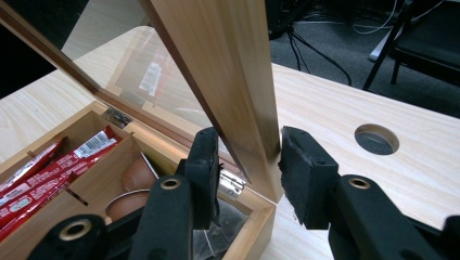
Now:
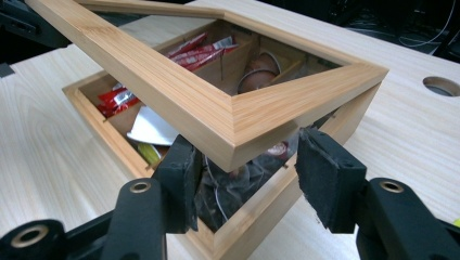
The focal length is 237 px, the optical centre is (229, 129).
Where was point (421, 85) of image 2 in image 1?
[352, 139]
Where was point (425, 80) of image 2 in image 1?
[359, 129]
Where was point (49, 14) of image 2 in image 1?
out of view
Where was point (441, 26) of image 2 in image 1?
[390, 9]
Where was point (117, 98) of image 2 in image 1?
out of view
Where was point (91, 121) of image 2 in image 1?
out of view
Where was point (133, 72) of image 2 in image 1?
out of view
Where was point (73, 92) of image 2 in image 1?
out of view
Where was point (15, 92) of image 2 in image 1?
out of view
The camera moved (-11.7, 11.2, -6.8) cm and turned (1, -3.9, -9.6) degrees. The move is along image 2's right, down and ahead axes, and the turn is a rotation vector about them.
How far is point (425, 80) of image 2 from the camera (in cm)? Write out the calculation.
In image 1: (359, 129)
Lens distortion: small
Without the rotation = (359, 129) rotated by (-1, 3.9, 9.6) degrees = (379, 157)
Parallax in y = 157 - 80 = 77 px
Pixels from centre = 157 - 129 = 28 px
Depth = (focal length × move down - pixels from centre × move ahead) / parallax = (237 × 11.2 - 28 × (-6.8)) / 77 = (2654.4 - (-190.4)) / 77 = 2844.8 / 77 = 36.9 cm
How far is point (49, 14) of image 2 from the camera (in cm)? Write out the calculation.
In image 1: out of view, so can't triangulate
Estimated depth ≈ 16.7 cm
